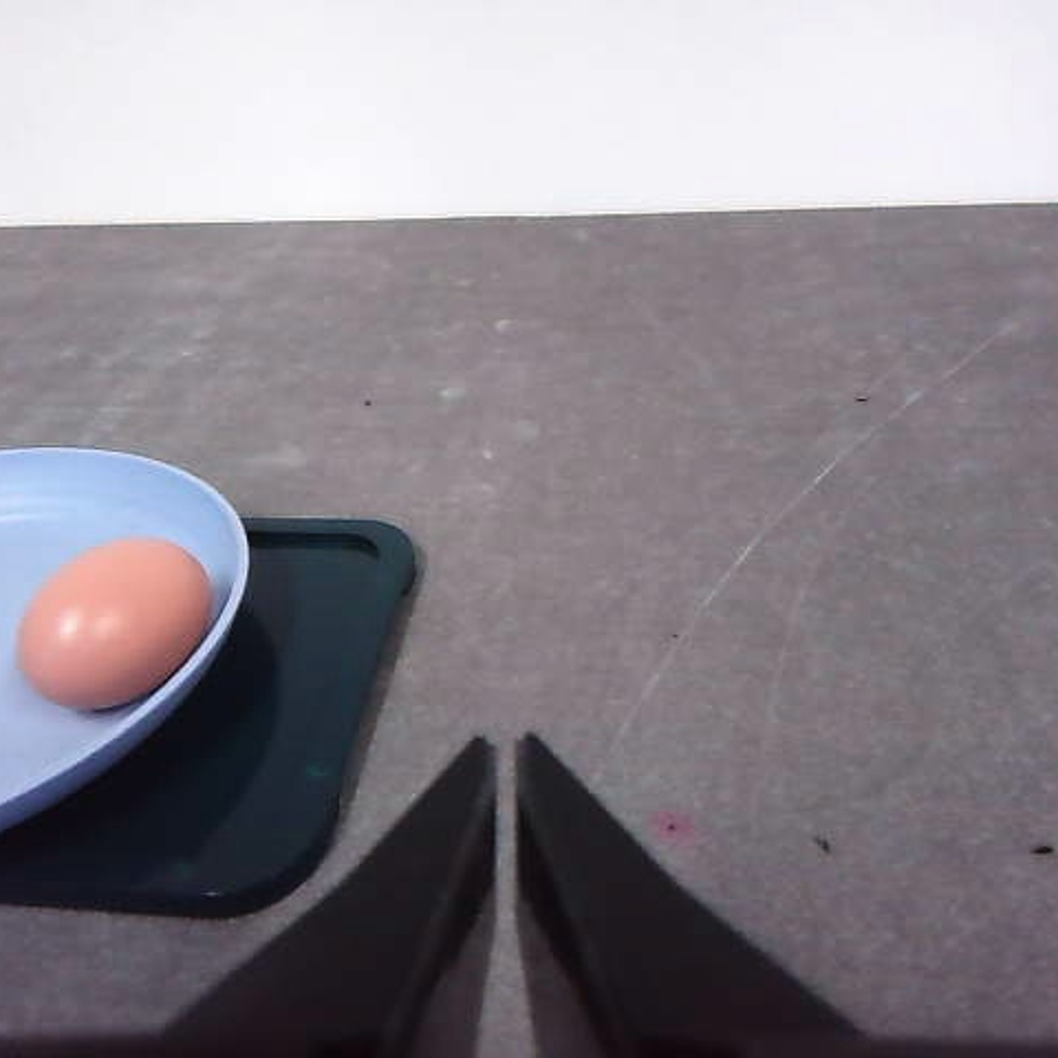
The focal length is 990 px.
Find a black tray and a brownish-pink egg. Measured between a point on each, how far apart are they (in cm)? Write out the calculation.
Black tray: at (214, 816), depth ≈ 26.3 cm
Brownish-pink egg: at (117, 618), depth ≈ 27.6 cm
Difference across the image ≈ 5.9 cm
Depth difference = 27.6 − 26.3 = 1.3 cm
Total distance = √(difference across the image² + depth difference²) = √(5.9² + 1.3²) = 6.0 cm
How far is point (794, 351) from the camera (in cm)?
49.7
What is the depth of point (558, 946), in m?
0.084
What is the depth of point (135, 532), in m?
0.359
